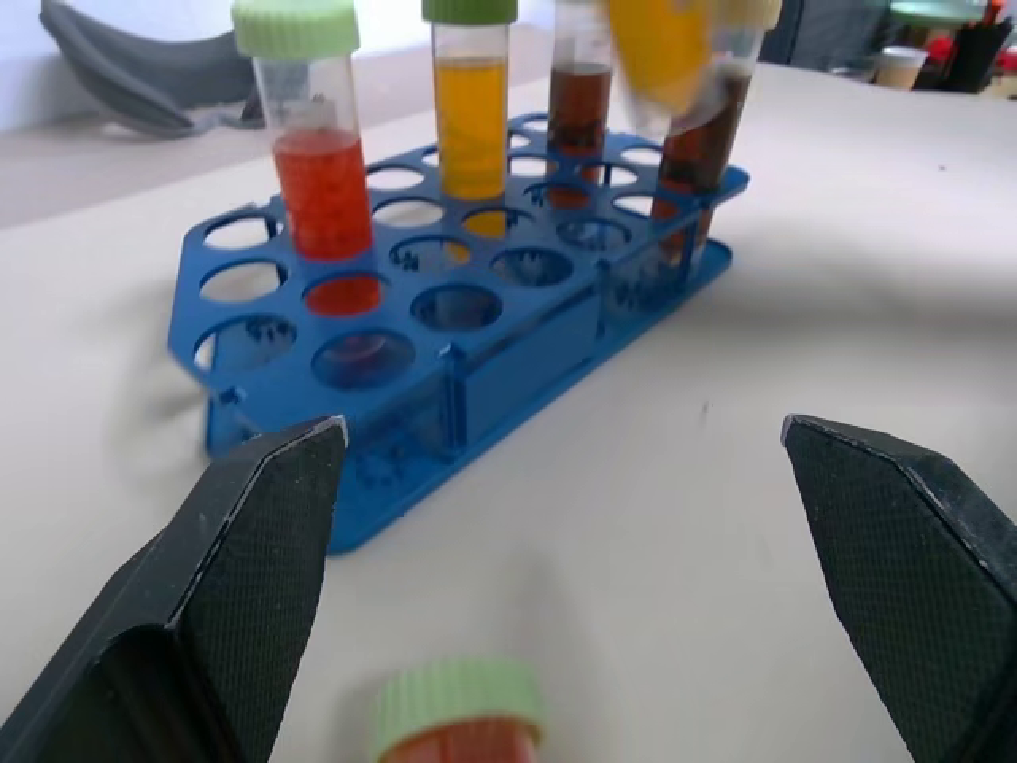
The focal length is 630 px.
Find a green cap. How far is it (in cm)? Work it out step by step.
Location: (280, 30)
Endpoints: (235, 30), (356, 30)
Apparent size = 356 - 235 = 121 px
Real size: about 3.3 cm
Distance from the camera = focal length * real size / apparent size = 630 * 3.3 / 121 = 17.2 cm
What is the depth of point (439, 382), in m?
0.18
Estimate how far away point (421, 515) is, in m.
0.19
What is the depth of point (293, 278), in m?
0.21
